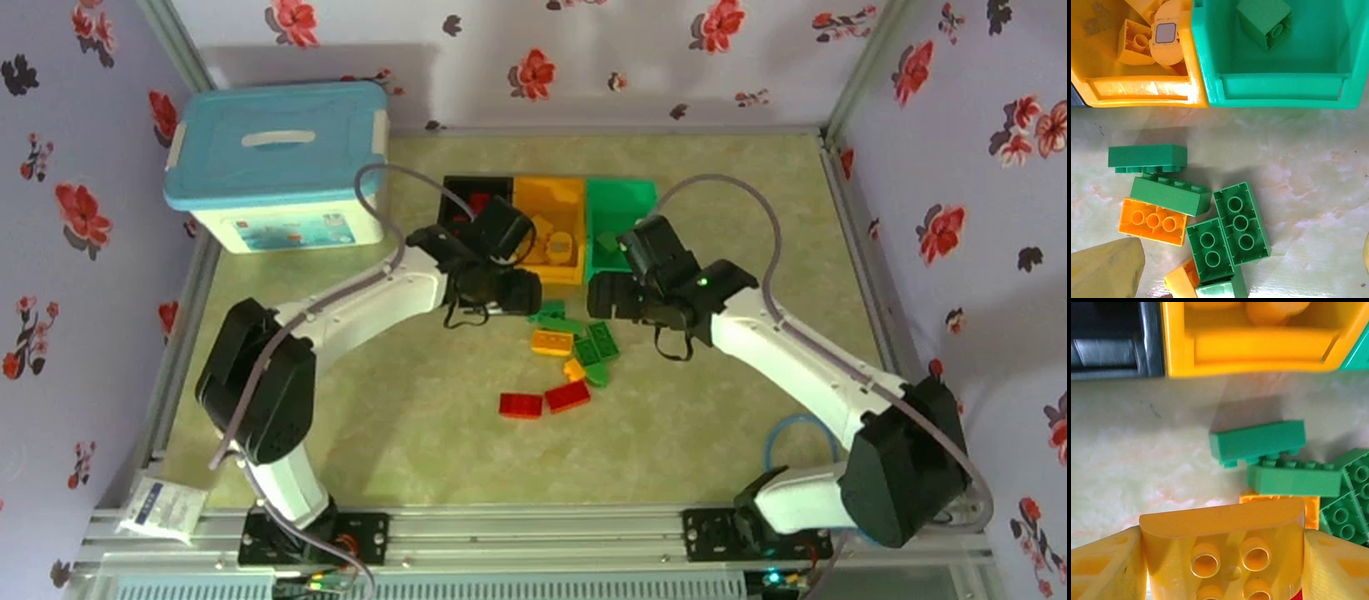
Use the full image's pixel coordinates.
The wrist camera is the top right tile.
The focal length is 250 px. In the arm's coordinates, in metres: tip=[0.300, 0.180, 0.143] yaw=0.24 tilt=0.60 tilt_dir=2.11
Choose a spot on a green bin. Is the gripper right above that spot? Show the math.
Green bin: at (1279, 88)
Spot straight below the gripper: (1282, 211)
Error right in the image ≈ 0.006 m
Error up in the image ≈ 0.097 m
Image right, in the arm's axes = (cos(yaw), sin(yaw)) = (cos(0.24), sin(0.24)) = (0.971, 0.238)
Image up, in the arm's axes = (-sin(yaw), cos(yaw)) = (-0.238, 0.971)
Move = error right × image right + error up × image up = 0.006 × (0.971, 0.238) + 0.097 × (-0.238, 0.971) = (-0.017, 0.096) m
Target = tip + move = (0.300, 0.180) + (-0.017, 0.096) = (0.283, 0.276) m
Length of the move = √((-0.017)² + 0.096²) = 0.097 m
Lined up (within 0.02 m)? 0.097 ≥ 0.02, so no
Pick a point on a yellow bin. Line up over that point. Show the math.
Yellow bin: at (1140, 91)
Spot straight below the gripper: (1282, 211)
Error right in the image ≈ -0.114 m
Error up in the image ≈ 0.107 m
Image right, in the arm's axes = (cos(yaw), sin(yaw)) = (cos(0.24), sin(0.24)) = (0.971, 0.238)
Image up, in the arm's axes = (-sin(yaw), cos(yaw)) = (-0.238, 0.971)
Move = error right × image right + error up × image up = -0.114 × (0.971, 0.238) + 0.107 × (-0.238, 0.971) = (-0.136, 0.077) m
Target = tip + move = (0.300, 0.180) + (-0.136, 0.077) = (0.164, 0.257) m
Length of the move = √((-0.136)² + 0.077²) = 0.156 m
Lined up before moving (within 0.02 m)? 0.156 ≥ 0.02, so no
